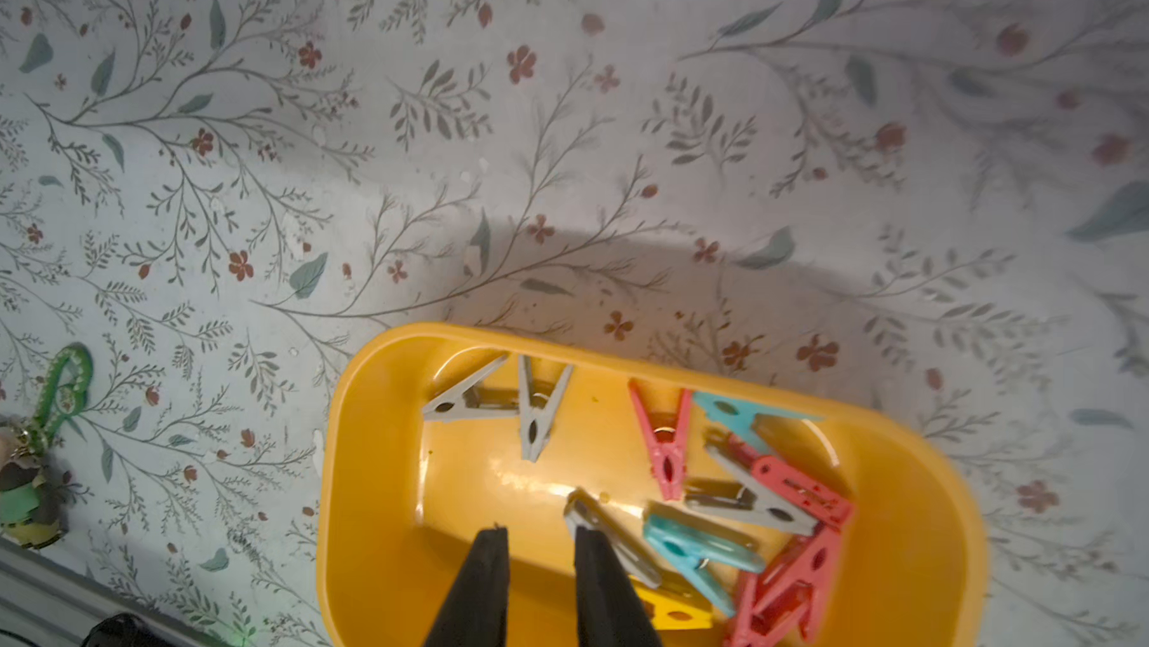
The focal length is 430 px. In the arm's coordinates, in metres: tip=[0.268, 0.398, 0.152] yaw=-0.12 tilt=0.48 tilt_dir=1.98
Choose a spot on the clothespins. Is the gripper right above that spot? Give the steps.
Clothespins: pixel (761, 500)
Where the gripper would land: (608, 403)
Error right in the picture ≈ 0.074 m
Error up in the picture ≈ -0.037 m
Picture right, in the arm's axes = (cos(yaw), sin(yaw)) = (cos(-0.12), sin(-0.12)) = (0.993, -0.120)
Picture up, in the arm's axes = (-sin(yaw), cos(yaw)) = (0.120, 0.993)
Move = error right · picture right + error up · picture up = 0.074 · (0.993, -0.120) + (-0.037) · (0.120, 0.993) = (0.069, -0.046) m
New position = tip + move = (0.268, 0.398) + (0.069, -0.046) = (0.337, 0.352) m
Length of the move = √(0.069² + (-0.046)²) = 0.083 m
Lined up (within 0.02 m)? 0.083 ≥ 0.02, so no
